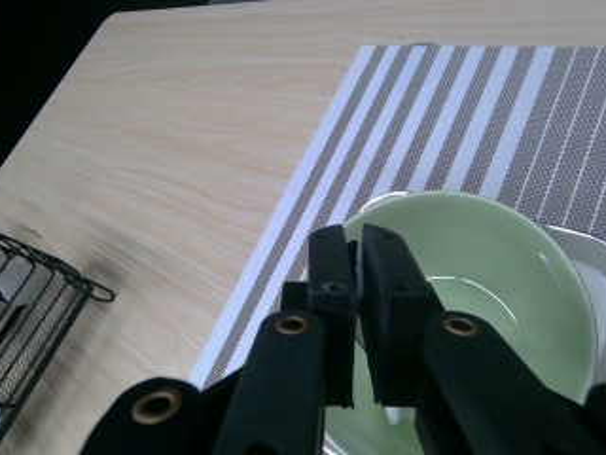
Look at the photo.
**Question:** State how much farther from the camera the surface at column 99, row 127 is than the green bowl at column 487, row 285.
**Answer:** 30.1 cm.

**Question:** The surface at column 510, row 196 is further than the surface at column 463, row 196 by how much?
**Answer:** 5.9 cm.

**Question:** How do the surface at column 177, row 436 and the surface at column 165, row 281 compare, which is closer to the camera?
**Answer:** The surface at column 177, row 436.

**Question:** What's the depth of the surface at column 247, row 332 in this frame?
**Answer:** 28.7 cm.

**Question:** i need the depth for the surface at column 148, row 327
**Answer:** 33.3 cm.

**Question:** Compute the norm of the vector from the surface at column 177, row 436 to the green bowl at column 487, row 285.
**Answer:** 19.1 cm.

